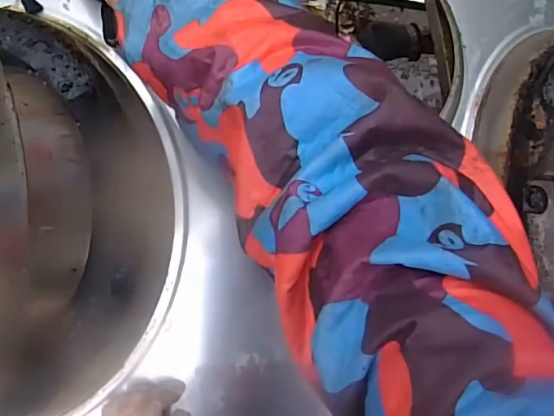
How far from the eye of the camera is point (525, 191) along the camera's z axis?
43.1 cm

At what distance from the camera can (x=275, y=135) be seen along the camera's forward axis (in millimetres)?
235

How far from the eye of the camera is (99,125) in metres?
0.350

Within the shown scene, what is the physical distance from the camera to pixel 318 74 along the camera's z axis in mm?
228

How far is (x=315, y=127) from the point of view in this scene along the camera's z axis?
0.229 meters

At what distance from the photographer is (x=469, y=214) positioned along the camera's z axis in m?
0.174

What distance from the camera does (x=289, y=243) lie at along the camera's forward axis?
204 millimetres

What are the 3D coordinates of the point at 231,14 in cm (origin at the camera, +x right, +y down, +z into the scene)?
(-2.0, -11.3, 27.6)

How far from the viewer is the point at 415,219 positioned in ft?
0.618

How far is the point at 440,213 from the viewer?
0.593 ft
